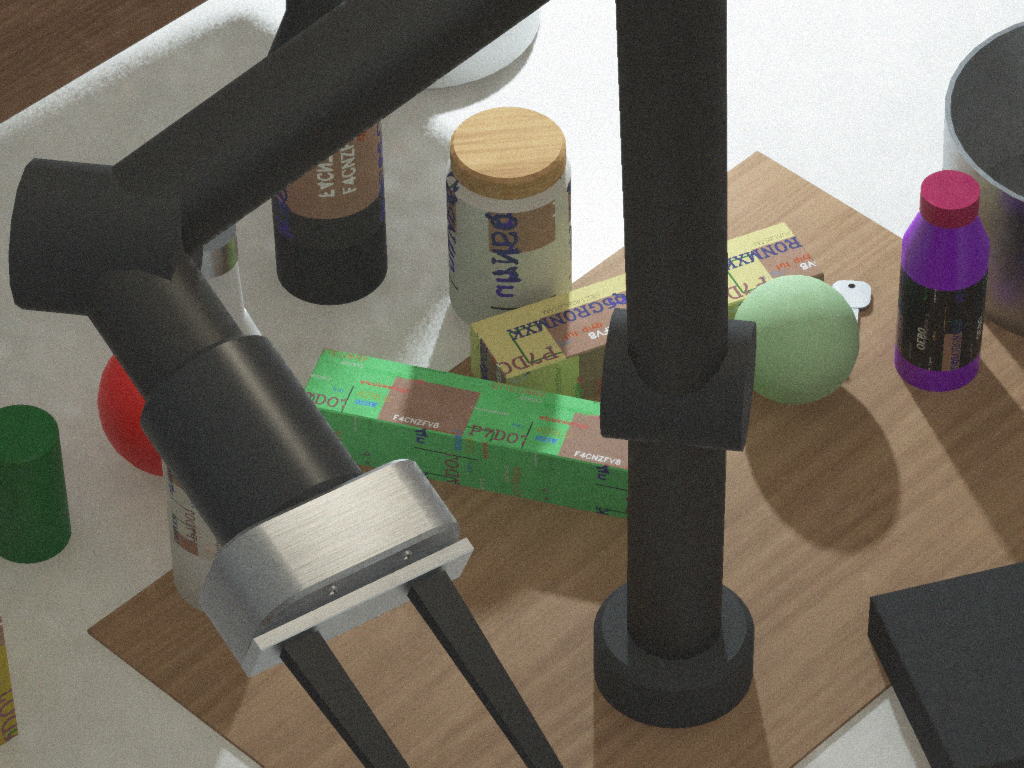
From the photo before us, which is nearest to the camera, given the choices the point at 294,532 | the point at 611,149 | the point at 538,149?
the point at 294,532

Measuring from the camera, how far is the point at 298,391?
1.60 metres

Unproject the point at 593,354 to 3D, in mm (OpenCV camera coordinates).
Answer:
(42, -15, 2165)

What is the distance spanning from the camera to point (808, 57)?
2385 millimetres

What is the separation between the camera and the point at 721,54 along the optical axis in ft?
5.58

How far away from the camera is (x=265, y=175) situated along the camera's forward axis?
1618mm

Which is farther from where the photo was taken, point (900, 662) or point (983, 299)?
point (983, 299)

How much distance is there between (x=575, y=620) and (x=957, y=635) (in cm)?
19.0

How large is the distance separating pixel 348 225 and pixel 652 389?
0.37m

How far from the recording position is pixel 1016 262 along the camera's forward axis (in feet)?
7.16

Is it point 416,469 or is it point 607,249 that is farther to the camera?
point 607,249

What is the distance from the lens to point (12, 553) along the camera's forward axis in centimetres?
210.6

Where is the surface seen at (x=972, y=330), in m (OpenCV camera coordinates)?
(0.237, -0.028, 2.164)

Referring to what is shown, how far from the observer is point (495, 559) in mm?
2105

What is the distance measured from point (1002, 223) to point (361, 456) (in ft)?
1.16

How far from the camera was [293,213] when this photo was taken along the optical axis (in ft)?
7.23

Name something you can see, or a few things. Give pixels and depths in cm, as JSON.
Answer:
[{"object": "bottle", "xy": [942, 286], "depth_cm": 213.5}, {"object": "ball", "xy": [800, 338], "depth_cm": 213.5}]

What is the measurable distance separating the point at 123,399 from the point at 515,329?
0.21 metres
